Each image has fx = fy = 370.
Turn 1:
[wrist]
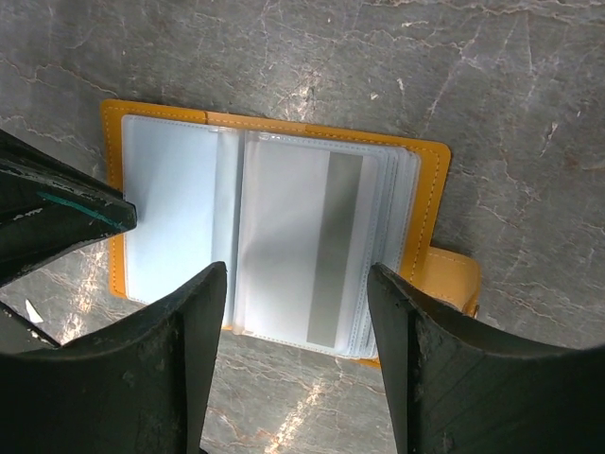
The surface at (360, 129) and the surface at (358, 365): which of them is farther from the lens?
The surface at (358, 365).
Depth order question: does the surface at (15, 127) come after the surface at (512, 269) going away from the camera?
Yes.
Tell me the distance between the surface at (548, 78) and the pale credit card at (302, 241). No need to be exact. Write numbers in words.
Four inches.
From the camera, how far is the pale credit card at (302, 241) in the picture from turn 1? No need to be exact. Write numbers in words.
Six inches.
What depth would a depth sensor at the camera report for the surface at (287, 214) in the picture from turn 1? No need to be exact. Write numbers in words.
Six inches.
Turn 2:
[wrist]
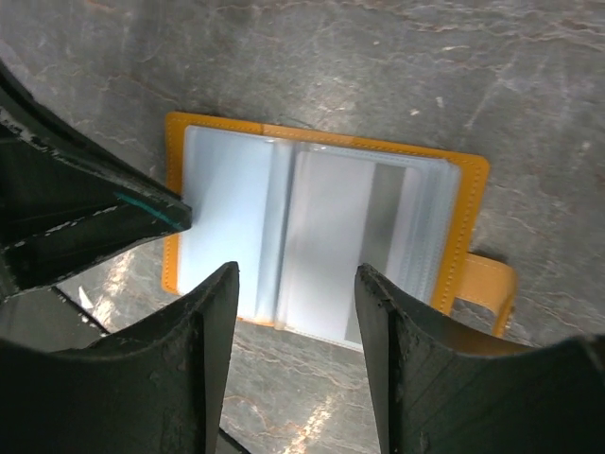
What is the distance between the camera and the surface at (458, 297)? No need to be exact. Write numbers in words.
Seven inches.
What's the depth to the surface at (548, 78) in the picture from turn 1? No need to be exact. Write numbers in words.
Five inches.
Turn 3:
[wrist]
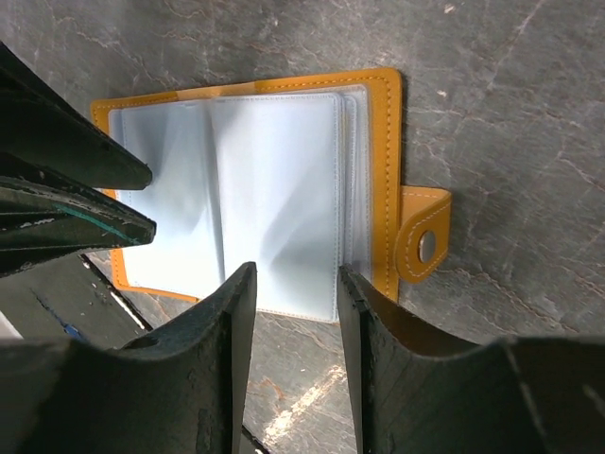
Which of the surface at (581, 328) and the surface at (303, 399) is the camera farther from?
The surface at (303, 399).
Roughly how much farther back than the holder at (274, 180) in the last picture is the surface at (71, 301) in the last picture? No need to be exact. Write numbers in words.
Four inches.
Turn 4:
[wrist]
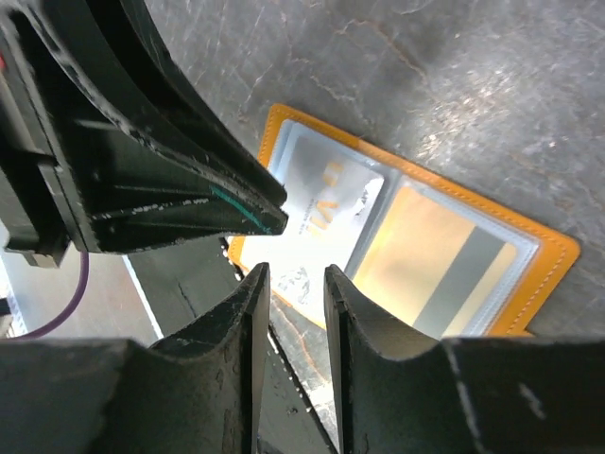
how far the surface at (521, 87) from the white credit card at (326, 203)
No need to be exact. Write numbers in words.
Four inches.
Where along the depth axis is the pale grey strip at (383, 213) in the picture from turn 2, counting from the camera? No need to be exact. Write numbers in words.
Seven inches.
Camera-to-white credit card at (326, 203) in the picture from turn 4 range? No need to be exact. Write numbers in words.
Eight inches.
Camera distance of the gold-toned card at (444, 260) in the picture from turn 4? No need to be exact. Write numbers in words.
Six inches.
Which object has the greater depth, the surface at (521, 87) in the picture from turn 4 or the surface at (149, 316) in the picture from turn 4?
The surface at (149, 316) in the picture from turn 4.
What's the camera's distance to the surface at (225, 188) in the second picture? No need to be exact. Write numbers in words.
Seven inches.
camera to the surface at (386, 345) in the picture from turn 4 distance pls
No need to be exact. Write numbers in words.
Three inches.
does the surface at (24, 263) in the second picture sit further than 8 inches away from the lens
No.
